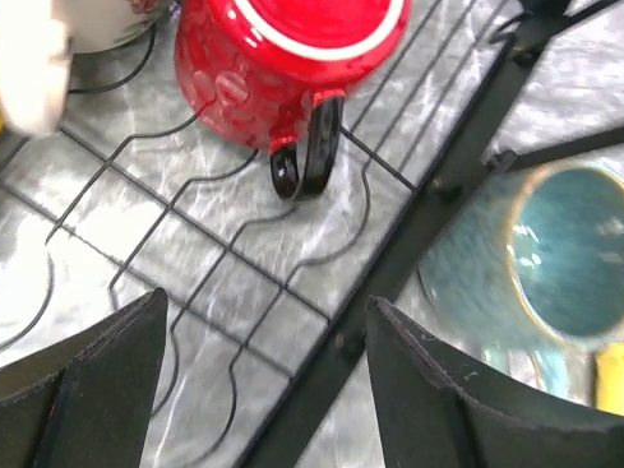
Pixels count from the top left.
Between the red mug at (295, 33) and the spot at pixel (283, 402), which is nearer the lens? red mug at (295, 33)
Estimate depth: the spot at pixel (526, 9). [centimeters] 32
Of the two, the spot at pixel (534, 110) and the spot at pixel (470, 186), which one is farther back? spot at pixel (534, 110)
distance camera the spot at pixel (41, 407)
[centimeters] 7
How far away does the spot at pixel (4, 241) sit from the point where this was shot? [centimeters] 22
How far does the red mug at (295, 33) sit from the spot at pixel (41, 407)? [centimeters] 14
